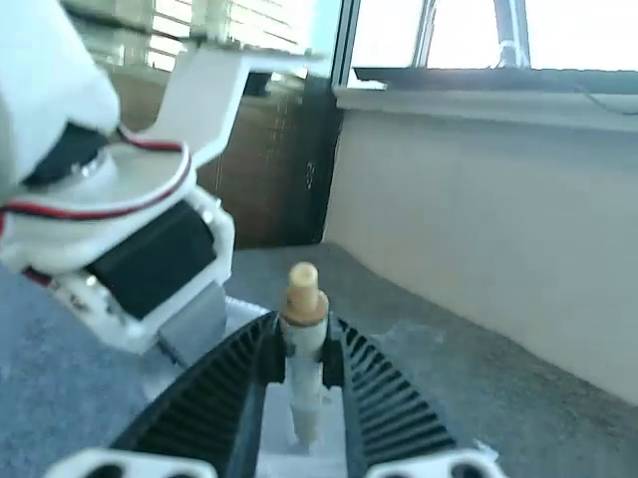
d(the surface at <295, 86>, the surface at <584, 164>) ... 413 millimetres.
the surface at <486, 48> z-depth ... 671 millimetres.
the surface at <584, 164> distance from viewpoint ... 438 millimetres.
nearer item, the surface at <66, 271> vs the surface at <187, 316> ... The surface at <66, 271>.
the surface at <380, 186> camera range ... 656 millimetres.
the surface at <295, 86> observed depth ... 674 millimetres.
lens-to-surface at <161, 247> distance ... 121 millimetres.
